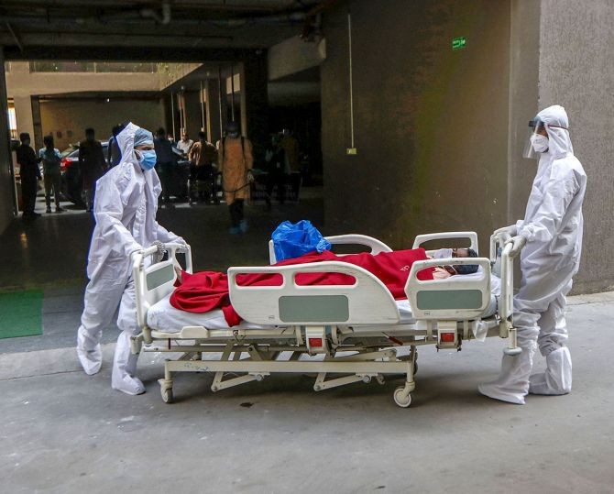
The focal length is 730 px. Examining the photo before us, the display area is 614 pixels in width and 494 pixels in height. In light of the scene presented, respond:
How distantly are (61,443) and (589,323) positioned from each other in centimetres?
435

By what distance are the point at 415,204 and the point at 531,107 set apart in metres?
2.32

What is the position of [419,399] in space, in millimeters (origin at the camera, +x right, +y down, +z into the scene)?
(706, 956, 4578)

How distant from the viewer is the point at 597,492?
3330mm

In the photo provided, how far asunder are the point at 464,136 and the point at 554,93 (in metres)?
1.18

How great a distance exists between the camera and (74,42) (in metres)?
14.1

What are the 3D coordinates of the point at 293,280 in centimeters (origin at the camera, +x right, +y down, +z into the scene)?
(-7, 19, 409)

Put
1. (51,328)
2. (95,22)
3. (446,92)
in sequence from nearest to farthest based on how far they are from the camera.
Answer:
(51,328) < (446,92) < (95,22)

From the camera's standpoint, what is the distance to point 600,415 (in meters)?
4.25

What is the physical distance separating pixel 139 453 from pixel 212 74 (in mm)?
17537

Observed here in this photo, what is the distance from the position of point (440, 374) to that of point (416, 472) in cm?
155

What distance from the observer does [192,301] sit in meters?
4.31

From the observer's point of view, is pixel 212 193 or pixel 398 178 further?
pixel 212 193

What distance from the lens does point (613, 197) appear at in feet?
23.1

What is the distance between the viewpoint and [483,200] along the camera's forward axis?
7.29 meters

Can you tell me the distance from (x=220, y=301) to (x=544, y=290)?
6.49ft

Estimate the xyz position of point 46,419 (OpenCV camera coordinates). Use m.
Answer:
(-1.60, 1.06, 4.48)

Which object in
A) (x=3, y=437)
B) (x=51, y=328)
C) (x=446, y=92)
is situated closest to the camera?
(x=3, y=437)

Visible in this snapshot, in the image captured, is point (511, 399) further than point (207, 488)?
Yes

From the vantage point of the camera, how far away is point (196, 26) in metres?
12.1

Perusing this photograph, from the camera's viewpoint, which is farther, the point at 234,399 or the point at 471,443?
the point at 234,399

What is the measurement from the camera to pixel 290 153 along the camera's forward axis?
16.4 metres

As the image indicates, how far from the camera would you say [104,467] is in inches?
149
